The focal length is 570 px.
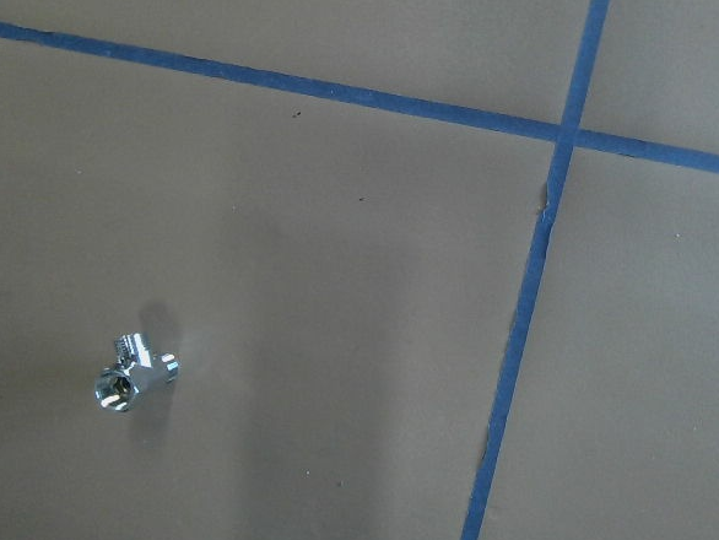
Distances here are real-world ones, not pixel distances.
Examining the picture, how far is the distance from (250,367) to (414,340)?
10.5 cm

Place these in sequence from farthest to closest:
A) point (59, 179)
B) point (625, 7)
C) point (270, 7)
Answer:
point (59, 179) → point (270, 7) → point (625, 7)

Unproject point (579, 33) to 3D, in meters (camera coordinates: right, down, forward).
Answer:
(0.125, -0.135, 0.321)

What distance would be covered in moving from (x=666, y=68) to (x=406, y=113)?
0.485 ft

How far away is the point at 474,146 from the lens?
1.091 feet

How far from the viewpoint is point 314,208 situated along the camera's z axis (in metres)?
0.35

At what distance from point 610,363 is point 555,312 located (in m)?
0.04

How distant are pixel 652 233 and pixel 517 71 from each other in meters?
0.12

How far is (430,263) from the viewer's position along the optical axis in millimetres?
340

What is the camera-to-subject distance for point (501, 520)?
1.124 ft

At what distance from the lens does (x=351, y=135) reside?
34.3 cm

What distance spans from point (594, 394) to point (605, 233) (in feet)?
0.31

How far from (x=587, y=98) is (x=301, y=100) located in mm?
167

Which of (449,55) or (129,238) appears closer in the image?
(449,55)

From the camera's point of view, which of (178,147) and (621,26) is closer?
(621,26)

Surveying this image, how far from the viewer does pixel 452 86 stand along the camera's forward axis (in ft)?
1.09

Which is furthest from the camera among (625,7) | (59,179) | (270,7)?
(59,179)

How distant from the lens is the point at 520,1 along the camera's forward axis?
325 mm

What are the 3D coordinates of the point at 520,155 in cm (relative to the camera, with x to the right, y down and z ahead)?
(9.4, -6.7, 32.9)

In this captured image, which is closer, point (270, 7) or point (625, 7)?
point (625, 7)

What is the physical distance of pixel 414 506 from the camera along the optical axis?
35.0cm

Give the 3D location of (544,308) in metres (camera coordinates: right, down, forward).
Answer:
(0.109, 0.023, 0.332)

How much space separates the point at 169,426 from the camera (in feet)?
1.22
